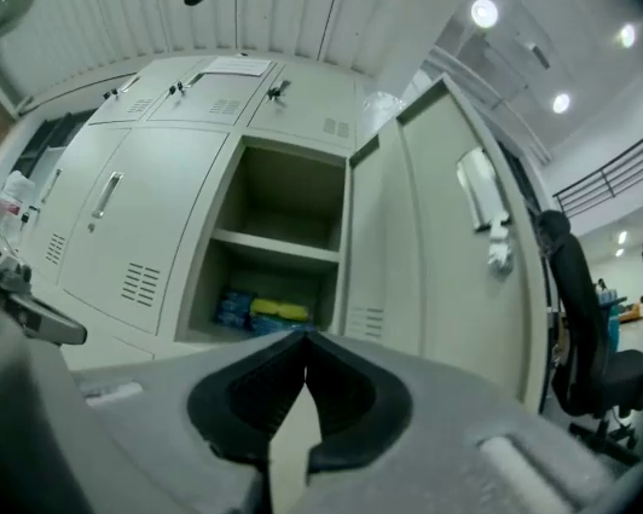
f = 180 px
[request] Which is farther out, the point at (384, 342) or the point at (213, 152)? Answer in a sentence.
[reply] The point at (213, 152) is more distant.
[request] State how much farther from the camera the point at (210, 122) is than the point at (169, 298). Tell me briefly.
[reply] Around 3.5 inches deeper.
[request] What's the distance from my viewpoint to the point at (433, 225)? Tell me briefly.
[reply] Estimated at 7.6 inches.
